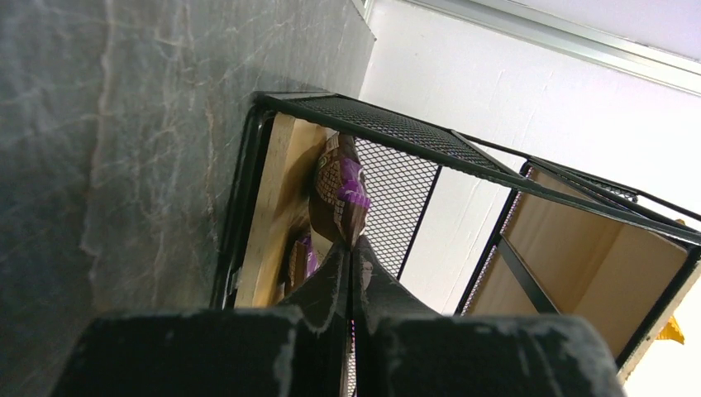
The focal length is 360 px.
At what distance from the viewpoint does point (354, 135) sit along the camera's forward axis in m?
0.118

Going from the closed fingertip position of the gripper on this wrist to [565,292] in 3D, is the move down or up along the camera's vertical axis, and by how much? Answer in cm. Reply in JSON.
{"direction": "down", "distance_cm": 3.0}

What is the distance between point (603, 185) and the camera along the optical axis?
0.883ft

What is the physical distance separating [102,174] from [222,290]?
0.084 metres

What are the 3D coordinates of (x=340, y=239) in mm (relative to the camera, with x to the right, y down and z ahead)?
(-6, 15, 137)

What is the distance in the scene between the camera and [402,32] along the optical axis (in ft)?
1.564

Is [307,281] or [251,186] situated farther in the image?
[251,186]

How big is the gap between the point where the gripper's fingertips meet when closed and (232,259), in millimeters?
47

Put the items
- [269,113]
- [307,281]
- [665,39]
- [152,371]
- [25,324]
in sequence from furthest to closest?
1. [665,39]
2. [269,113]
3. [307,281]
4. [25,324]
5. [152,371]

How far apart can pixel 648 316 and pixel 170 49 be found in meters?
0.172

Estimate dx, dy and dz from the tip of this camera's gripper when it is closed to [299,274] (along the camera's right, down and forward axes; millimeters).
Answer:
(-26, 18, 28)

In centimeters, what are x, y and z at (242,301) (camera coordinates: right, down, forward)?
(-4.5, 4.1, 14.3)

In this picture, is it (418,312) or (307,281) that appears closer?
(418,312)

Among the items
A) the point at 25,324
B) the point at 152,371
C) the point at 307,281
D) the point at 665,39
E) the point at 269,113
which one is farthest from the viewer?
the point at 665,39

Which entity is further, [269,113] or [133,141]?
[269,113]

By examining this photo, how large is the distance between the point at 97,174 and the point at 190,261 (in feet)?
0.180

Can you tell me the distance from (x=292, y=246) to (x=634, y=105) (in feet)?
1.709

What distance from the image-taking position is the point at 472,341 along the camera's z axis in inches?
1.26

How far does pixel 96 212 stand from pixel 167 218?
2.5cm

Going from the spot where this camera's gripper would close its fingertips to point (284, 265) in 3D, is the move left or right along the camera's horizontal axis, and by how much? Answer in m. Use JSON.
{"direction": "left", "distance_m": 0.034}

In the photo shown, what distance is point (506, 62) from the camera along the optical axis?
0.475 m

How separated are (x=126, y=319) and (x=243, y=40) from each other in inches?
3.41

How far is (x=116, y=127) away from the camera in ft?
0.205

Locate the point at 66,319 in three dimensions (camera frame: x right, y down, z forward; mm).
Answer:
(-53, 22, 65)

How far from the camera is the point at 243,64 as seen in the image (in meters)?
0.104

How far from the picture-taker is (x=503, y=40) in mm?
467

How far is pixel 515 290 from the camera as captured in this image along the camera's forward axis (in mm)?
241
